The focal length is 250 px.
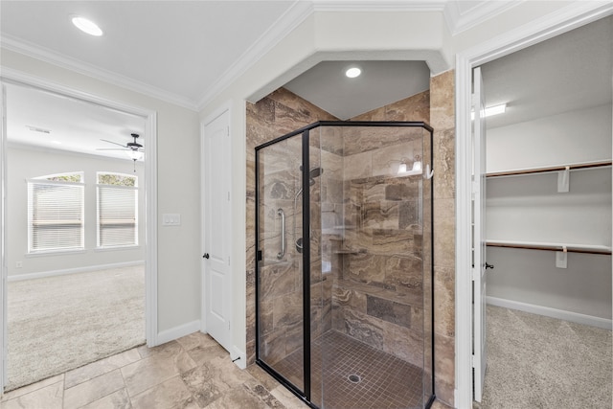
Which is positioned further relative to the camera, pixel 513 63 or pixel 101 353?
pixel 101 353

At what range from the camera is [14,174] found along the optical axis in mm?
4797

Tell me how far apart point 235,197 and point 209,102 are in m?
1.16

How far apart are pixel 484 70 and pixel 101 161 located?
7.24 m

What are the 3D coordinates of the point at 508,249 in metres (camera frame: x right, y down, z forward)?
(2.81, 0.63, 3.46)

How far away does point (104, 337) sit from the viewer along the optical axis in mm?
2623

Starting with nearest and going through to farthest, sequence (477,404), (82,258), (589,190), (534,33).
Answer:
1. (534,33)
2. (477,404)
3. (589,190)
4. (82,258)

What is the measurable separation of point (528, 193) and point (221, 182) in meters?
3.84

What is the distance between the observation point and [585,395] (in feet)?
5.83

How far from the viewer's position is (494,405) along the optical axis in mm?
1682

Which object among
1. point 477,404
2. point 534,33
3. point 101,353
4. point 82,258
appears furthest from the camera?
point 82,258

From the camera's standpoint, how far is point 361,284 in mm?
2453

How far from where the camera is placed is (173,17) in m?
1.59

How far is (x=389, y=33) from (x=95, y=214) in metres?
6.96

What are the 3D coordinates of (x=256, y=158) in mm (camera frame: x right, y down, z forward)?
(-456, -417, 2250)

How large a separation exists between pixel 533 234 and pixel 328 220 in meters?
2.99

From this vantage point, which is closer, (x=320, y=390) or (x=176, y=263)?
(x=320, y=390)

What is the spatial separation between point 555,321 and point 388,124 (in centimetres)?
334

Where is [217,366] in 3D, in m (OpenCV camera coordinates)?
(-0.77, 1.40, 2.15)

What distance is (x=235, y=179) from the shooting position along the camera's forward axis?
226 cm

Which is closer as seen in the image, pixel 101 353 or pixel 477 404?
pixel 477 404

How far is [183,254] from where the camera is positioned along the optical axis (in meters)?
2.67

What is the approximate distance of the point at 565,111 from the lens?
293cm
